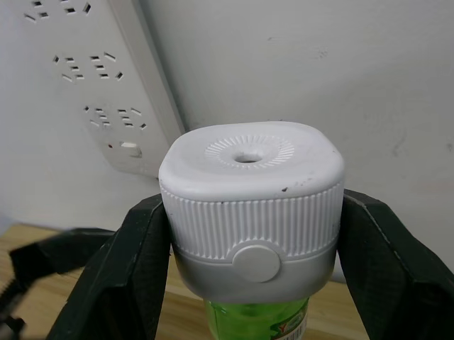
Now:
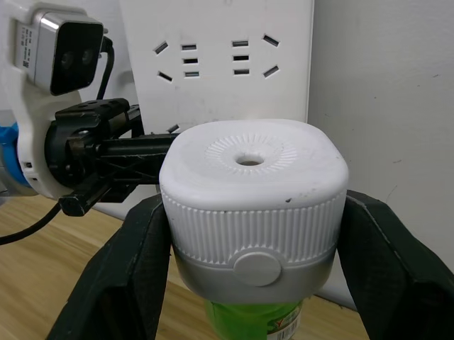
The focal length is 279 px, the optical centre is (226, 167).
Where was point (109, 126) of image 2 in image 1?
moved
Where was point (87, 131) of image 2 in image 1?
moved
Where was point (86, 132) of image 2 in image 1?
moved
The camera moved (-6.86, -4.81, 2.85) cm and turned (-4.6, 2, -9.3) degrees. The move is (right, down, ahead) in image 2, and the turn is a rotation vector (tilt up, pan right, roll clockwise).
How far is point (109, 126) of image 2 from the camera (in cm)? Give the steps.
Match in image 1: it moved, so can't triangulate
Depth ≈ 15.2 cm
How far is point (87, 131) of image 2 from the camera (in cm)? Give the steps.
Match in image 1: it moved, so can't triangulate
Depth ≈ 14.5 cm
